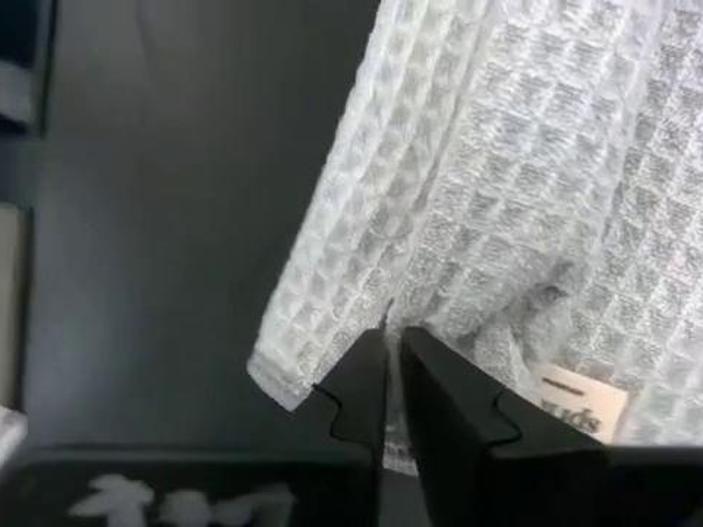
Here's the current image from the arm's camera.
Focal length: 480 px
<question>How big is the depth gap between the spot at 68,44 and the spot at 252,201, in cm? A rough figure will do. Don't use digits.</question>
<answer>Two centimetres.</answer>
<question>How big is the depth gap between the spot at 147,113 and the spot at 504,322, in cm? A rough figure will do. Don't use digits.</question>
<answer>Four centimetres.</answer>
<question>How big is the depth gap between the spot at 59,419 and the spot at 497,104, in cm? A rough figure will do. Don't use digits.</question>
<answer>Five centimetres.</answer>
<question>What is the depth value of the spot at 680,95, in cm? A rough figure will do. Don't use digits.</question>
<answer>Eleven centimetres.</answer>
